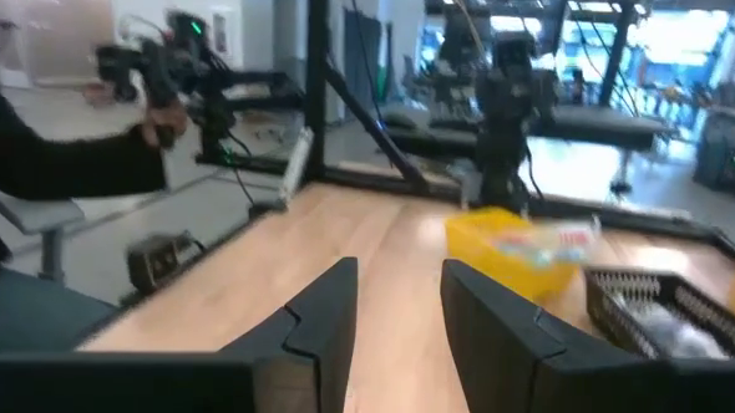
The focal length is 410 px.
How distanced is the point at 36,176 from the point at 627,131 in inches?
49.21

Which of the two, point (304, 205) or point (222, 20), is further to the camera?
point (222, 20)

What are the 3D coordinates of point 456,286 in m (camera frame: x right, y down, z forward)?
(0.020, 0.018, 0.092)

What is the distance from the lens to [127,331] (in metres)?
0.374

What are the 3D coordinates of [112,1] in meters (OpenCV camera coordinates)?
(-2.363, -1.902, 3.721)

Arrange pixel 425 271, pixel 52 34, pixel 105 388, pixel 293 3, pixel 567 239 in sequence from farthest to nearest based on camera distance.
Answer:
pixel 293 3
pixel 52 34
pixel 425 271
pixel 567 239
pixel 105 388

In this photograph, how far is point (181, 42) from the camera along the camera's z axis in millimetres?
723

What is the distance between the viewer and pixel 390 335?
1.307ft

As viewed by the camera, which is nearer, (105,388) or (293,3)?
(105,388)

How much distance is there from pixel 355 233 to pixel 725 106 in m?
4.606

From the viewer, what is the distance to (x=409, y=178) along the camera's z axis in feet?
2.597

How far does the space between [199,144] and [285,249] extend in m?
0.465

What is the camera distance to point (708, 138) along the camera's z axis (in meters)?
3.788

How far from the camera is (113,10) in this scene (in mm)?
3743

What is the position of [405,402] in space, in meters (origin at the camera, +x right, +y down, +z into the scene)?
(0.030, 0.156, 0.321)

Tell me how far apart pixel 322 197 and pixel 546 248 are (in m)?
0.423

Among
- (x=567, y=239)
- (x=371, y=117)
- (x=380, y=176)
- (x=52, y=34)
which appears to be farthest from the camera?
(x=52, y=34)

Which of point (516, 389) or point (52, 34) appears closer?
point (516, 389)

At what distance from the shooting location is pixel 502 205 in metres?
0.721

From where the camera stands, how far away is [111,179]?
62.2 cm

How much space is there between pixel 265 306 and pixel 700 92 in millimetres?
4696

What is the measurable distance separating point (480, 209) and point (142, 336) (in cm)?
56.3

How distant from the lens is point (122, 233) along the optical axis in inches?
81.86
